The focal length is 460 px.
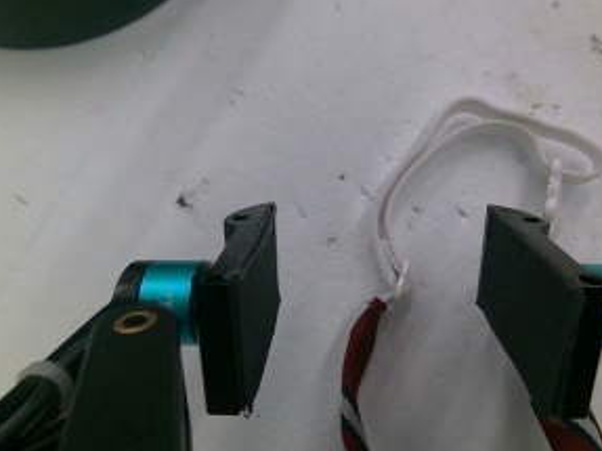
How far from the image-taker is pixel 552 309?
7.3cm

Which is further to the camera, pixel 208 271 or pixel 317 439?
pixel 317 439

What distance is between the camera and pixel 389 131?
147 mm

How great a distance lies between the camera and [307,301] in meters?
0.140

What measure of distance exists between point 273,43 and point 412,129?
58mm

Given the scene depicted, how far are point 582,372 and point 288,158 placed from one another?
10.5cm

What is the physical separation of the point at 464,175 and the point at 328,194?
4.4 centimetres

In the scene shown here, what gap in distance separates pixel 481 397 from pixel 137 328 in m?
0.101

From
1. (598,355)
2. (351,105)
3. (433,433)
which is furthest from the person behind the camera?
(351,105)

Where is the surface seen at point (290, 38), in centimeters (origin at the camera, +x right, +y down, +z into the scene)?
(-0.3, -6.6, 15.9)

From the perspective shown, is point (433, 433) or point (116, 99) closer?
point (433, 433)

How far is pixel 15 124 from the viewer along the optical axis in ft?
0.554

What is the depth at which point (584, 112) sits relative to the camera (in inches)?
5.44

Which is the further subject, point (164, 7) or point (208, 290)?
point (164, 7)

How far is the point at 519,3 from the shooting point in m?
0.149

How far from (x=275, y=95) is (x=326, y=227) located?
1.95 inches

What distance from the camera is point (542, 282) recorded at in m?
0.076

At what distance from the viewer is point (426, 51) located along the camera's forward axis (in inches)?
5.92

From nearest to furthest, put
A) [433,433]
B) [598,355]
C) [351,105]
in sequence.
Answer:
[598,355], [433,433], [351,105]

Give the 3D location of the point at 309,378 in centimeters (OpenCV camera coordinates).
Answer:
(0.3, 4.5, 13.5)

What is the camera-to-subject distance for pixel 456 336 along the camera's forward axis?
13.1 cm

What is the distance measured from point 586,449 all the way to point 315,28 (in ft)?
0.475

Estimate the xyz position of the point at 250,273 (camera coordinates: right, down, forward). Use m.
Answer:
(-0.009, 0.008, 0.080)
